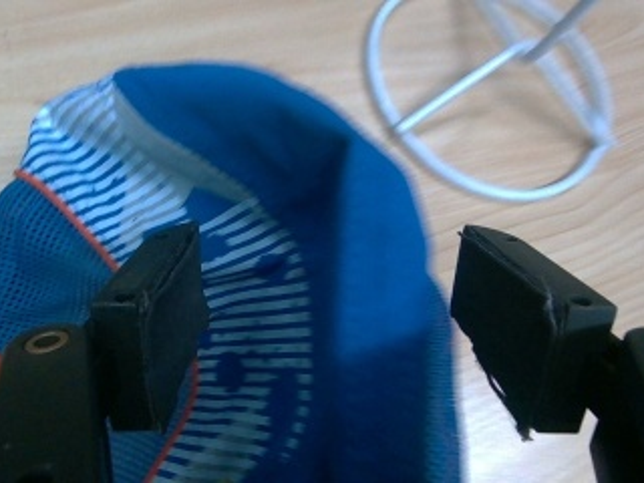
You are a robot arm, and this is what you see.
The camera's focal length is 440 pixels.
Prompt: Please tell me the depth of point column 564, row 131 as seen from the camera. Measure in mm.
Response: 244

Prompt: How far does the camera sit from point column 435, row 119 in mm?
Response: 222

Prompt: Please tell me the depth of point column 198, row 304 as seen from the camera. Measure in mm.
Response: 93

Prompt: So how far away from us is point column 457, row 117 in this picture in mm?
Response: 227

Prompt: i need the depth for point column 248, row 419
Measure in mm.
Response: 121

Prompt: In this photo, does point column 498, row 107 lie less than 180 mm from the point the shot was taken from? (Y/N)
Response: N

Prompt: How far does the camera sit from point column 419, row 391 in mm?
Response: 80

